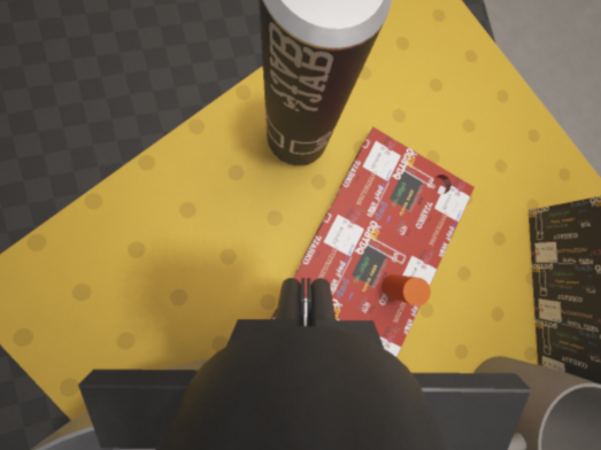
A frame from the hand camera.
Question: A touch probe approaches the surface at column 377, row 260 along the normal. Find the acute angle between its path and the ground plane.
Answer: 90 degrees.

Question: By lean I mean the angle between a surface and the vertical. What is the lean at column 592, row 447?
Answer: 5 degrees.

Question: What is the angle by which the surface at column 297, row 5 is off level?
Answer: 0 degrees.

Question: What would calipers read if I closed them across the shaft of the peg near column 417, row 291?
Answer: 0.8 in.

